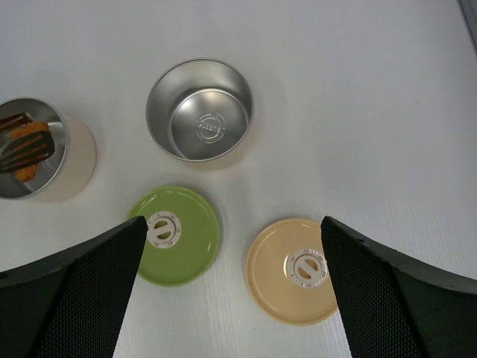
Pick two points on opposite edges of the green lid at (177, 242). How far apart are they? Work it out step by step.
Real size ≈ 11.3 cm
Edges: (166, 186), (185, 283)
Size in pixels = sqrt((185 - 166)^2 + (283 - 186)^2) = 99 px
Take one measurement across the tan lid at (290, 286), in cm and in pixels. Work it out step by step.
Real size ≈ 11.3 cm
Edges: (276, 222), (299, 325)
Size in pixels = sqrt((299 - 276)^2 + (325 - 222)^2) = 106 px
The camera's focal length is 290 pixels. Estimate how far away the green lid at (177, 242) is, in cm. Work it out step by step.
Depth = focal length * real size / size in pixels = 290 * 11.3 / 99 = 33.1 cm
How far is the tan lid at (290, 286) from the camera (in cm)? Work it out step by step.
Depth = focal length * real size / size in pixels = 290 * 11.3 / 106 = 30.9 cm
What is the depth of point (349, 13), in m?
0.375
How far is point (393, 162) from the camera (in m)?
0.340
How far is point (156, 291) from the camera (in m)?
0.338
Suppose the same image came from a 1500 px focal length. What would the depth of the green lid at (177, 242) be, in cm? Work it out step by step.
Depth = focal length * real size / size in pixels = 1500 * 11.3 / 99 = 171.2 cm
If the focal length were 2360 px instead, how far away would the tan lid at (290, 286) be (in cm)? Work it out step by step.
Depth = focal length * real size / size in pixels = 2360 * 11.3 / 106 = 251.6 cm
